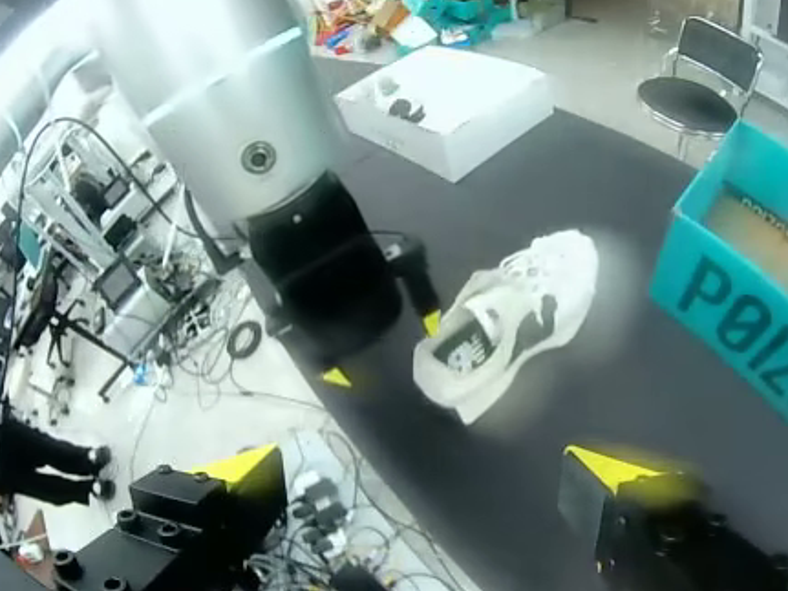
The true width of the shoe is 0.121m.
